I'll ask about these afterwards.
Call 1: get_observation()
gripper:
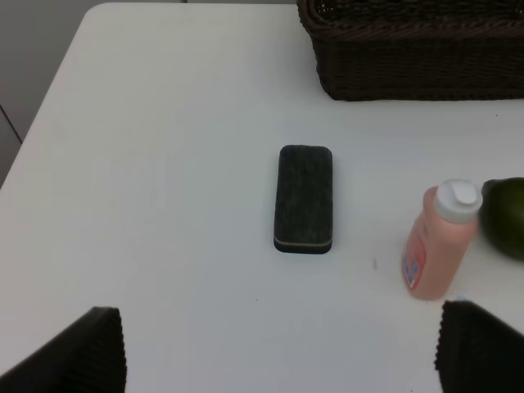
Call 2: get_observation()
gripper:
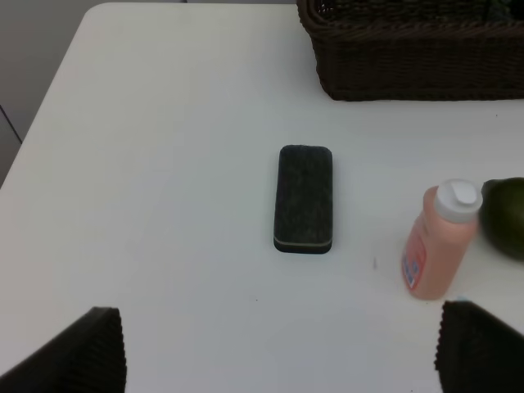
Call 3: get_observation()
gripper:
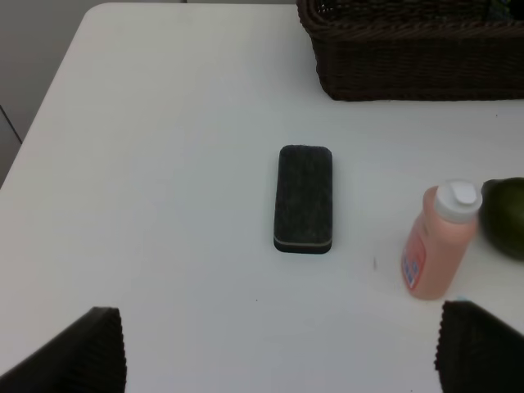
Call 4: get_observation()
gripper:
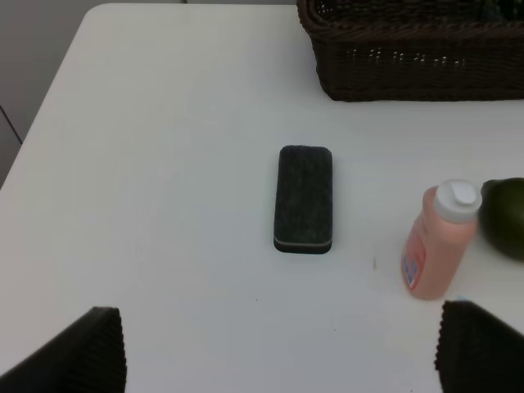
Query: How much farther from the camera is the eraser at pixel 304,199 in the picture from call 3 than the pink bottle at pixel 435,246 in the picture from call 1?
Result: 8.6 cm
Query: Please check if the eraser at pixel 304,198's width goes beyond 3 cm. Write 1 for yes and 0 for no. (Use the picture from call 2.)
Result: 1
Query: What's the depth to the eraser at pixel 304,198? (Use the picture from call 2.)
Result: 37.8 cm
